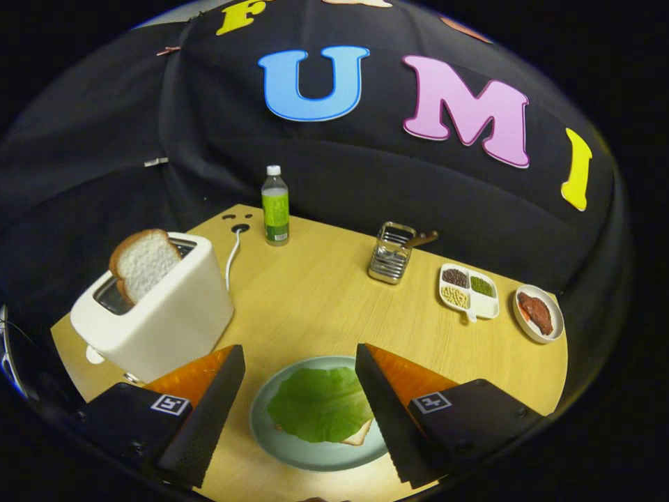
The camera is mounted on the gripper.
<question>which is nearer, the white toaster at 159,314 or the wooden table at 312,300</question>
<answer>the white toaster</answer>
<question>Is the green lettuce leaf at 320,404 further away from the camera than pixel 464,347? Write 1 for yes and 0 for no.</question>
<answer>0</answer>
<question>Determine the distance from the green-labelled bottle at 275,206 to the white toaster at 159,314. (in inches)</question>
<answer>around 14.7 inches</answer>
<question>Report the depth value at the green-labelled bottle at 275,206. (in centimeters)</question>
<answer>around 48.2 centimeters</answer>
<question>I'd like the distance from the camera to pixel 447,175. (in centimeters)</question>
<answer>around 50.7 centimeters</answer>
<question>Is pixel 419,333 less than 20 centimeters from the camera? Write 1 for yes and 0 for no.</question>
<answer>0</answer>
